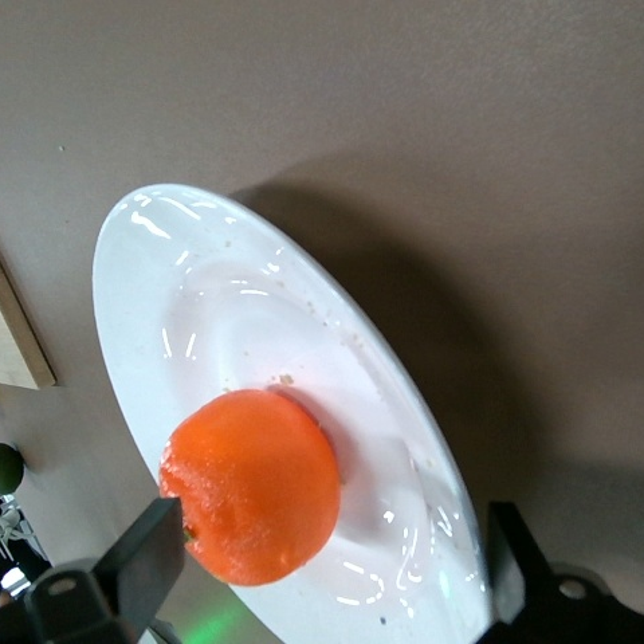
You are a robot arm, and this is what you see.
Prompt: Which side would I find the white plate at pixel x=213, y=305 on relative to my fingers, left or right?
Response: left

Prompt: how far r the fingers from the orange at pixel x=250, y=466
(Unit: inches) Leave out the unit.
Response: 1.4

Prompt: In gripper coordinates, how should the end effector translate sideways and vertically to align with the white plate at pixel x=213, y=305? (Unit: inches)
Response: 2.1 to the left, 2.4 up

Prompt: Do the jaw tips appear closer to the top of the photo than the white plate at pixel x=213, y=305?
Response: no

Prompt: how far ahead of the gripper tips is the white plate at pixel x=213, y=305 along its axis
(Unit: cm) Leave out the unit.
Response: 5.2

